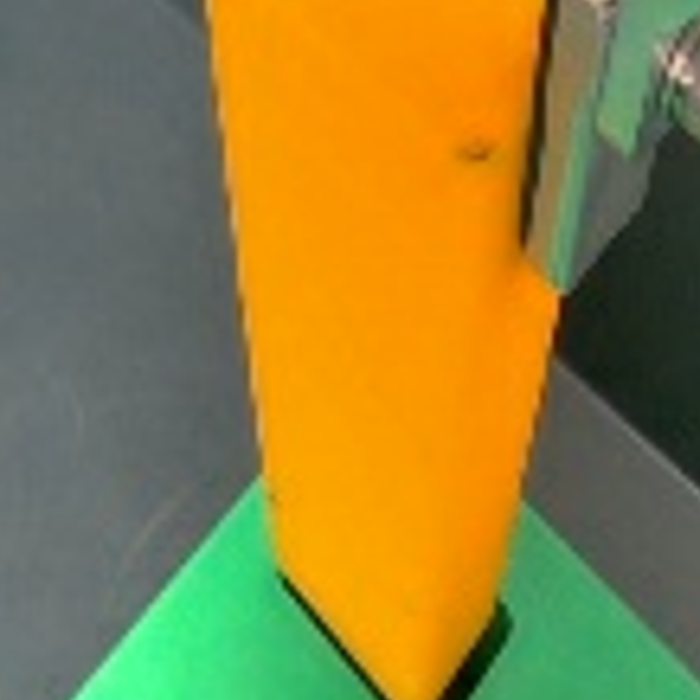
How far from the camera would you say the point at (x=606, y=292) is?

31.9 cm.

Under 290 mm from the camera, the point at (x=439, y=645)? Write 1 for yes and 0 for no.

1

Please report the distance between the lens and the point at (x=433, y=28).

13.2 cm.

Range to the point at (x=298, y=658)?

24.8 cm.

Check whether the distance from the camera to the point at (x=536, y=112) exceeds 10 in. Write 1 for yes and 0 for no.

0

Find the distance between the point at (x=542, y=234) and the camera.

13.7 cm.

